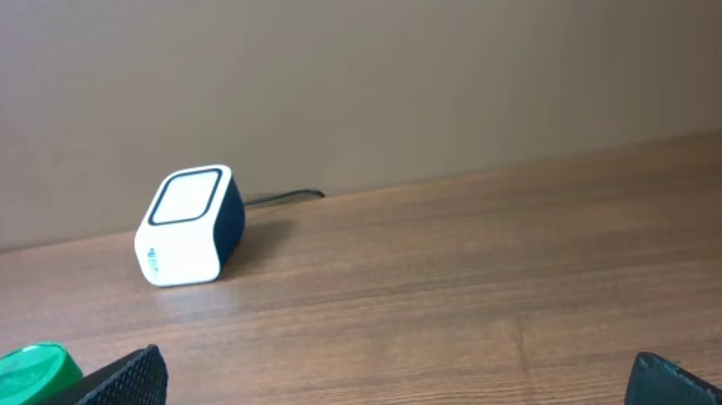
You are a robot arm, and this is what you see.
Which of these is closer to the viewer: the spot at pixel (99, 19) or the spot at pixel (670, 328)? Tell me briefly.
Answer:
The spot at pixel (670, 328) is in front.
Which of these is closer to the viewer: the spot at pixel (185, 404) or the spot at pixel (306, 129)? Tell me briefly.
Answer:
The spot at pixel (185, 404) is in front.
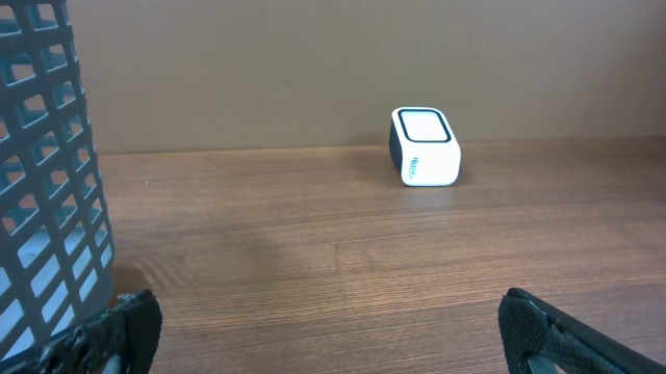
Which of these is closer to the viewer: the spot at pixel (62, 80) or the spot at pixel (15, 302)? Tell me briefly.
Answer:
The spot at pixel (15, 302) is in front.
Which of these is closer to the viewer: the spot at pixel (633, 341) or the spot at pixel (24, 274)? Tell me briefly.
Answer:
The spot at pixel (24, 274) is in front.
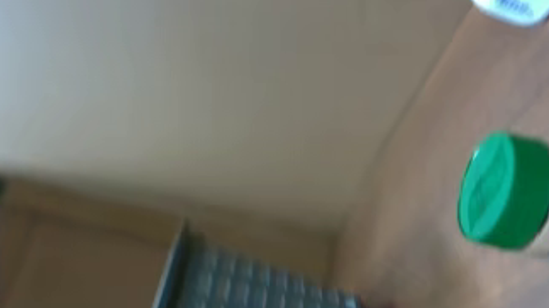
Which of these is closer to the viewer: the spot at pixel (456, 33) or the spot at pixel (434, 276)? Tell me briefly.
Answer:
The spot at pixel (434, 276) is in front.
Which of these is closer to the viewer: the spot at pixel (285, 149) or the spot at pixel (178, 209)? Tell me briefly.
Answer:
The spot at pixel (285, 149) is in front.
